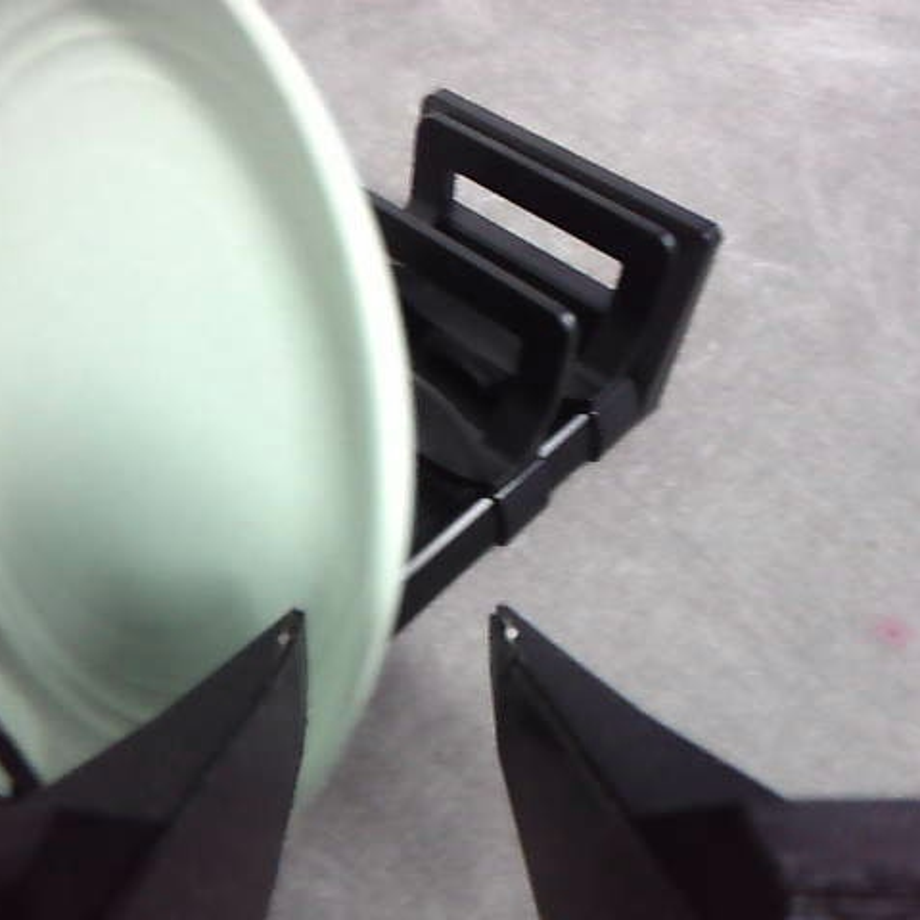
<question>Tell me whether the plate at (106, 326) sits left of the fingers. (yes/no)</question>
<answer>yes</answer>
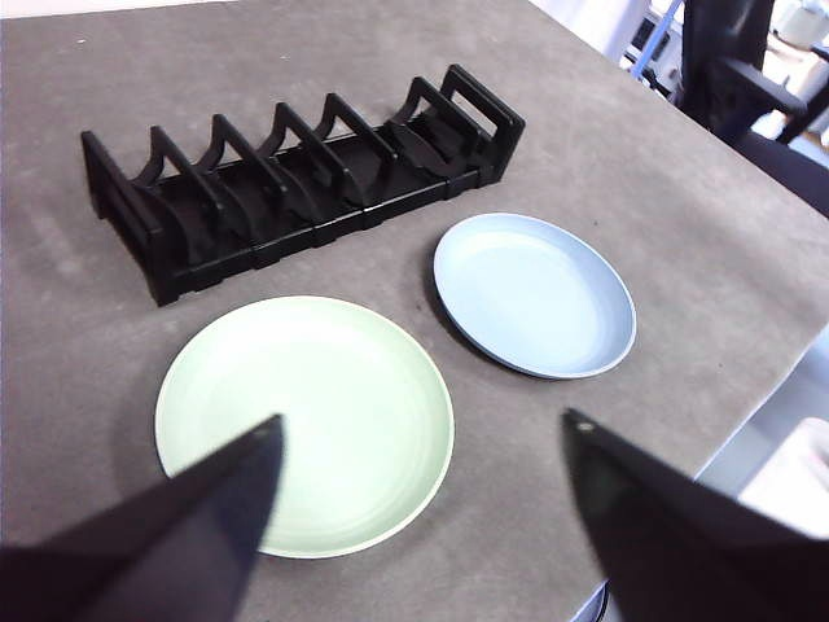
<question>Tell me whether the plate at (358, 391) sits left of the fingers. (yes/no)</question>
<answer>yes</answer>
